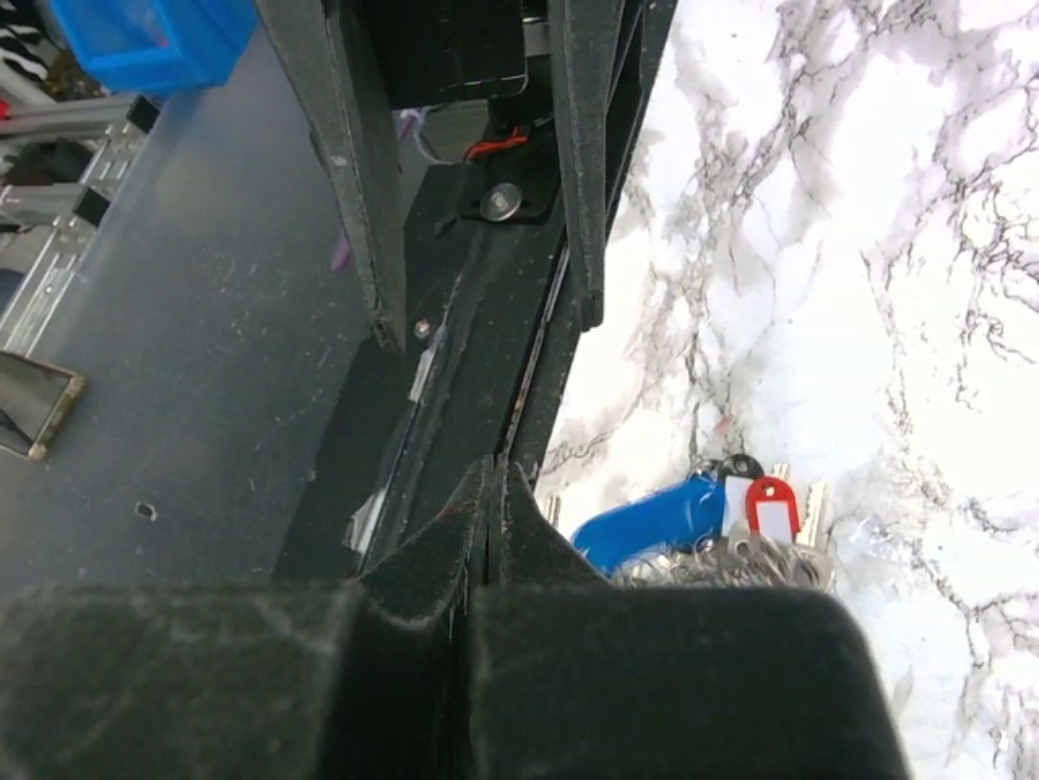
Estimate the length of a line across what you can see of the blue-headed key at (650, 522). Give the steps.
Physical span ≈ 2.4 cm
Edge pixels: (641, 499), (660, 546)
Apparent span = √((660 - 641)² + (546 - 499)²) = 51 px
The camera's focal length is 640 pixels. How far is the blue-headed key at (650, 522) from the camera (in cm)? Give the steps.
Distance = focal length · physical span / apparent span = 640 · 2.4 / 51 = 30.1 cm
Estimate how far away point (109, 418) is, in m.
0.51
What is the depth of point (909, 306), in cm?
31.0
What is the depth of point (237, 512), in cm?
42.1
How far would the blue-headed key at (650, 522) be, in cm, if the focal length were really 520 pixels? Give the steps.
Distance = focal length · physical span / apparent span = 520 · 2.4 / 51 = 24.5 cm
